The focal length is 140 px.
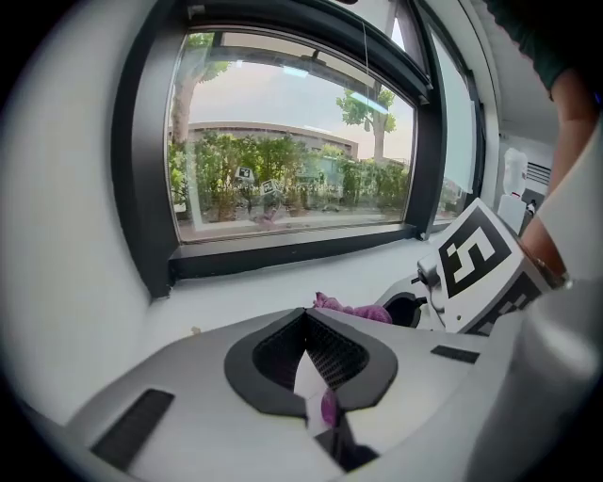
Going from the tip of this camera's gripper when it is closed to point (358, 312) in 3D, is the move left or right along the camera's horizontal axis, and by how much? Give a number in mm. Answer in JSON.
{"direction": "right", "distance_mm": 56}

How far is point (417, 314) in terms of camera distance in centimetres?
10.7

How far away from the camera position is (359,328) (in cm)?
7.2

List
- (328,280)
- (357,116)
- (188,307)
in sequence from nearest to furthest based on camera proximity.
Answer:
(188,307), (328,280), (357,116)

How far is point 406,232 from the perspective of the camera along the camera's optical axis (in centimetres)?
52.0

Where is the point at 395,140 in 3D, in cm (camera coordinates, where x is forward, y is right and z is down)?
(45.0, 37.5, -40.1)

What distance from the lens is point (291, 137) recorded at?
32.7 cm

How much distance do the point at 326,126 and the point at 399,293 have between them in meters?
0.443

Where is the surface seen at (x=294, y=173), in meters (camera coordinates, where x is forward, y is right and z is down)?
(0.364, -0.022, -0.177)

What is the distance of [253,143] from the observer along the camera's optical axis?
29.8 cm

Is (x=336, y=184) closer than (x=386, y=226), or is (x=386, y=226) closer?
(x=336, y=184)

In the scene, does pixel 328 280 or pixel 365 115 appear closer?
pixel 328 280

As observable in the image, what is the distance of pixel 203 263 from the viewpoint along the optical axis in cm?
25.1

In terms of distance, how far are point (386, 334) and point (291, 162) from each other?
15.44 inches

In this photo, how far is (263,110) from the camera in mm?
275

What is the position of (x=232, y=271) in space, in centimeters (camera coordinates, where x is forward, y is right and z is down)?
(28.4, -15.1, 6.9)

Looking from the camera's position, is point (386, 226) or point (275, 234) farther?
point (386, 226)

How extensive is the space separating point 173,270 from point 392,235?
0.649m

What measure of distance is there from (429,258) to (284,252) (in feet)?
0.878

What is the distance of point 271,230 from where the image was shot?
1.270 ft

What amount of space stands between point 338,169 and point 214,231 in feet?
1.298

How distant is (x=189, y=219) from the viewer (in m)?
0.292

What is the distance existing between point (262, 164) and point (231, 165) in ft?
0.246

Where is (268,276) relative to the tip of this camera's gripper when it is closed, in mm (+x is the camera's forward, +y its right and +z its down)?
(182, -79, 25)

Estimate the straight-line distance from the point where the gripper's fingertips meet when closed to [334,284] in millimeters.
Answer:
188

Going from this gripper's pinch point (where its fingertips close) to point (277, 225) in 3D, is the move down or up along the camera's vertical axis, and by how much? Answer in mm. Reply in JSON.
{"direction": "up", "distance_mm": 92}

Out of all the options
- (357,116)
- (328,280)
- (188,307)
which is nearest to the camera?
(188,307)
